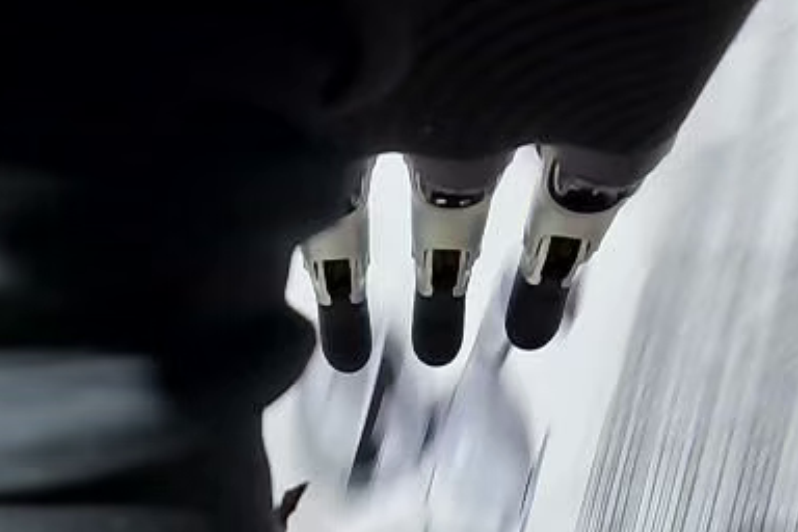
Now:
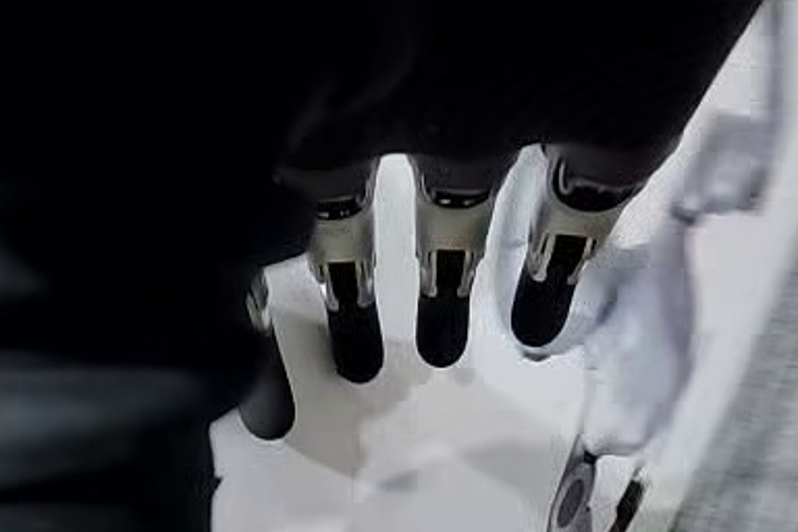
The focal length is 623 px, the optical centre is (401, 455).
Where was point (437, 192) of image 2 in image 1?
on the gripper
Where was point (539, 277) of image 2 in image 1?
on the gripper
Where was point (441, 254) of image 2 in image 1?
on the gripper
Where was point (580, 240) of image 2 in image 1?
on the gripper
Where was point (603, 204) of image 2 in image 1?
on the gripper
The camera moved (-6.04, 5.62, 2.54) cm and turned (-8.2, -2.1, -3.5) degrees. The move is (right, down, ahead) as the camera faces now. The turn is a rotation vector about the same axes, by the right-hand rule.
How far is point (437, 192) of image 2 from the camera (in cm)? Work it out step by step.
Match in image 1: it moves with the camera, so can't triangulate
Estimated depth ≈ 12.4 cm
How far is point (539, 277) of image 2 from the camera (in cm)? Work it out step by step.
Match in image 1: it moves with the camera, so can't triangulate
Estimated depth ≈ 14.1 cm
